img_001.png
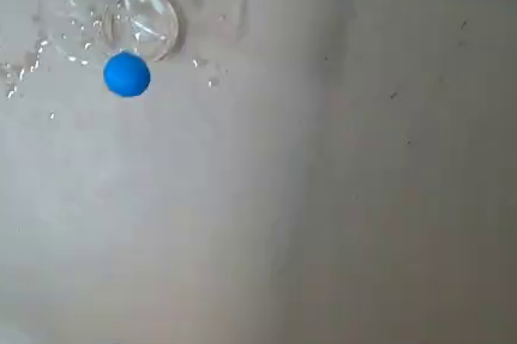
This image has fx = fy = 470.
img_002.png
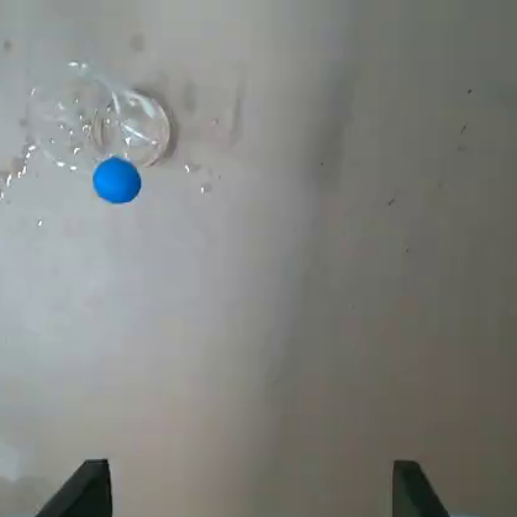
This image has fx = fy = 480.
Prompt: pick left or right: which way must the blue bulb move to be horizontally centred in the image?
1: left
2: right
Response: 2

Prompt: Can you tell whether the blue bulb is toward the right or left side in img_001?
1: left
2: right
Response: 1

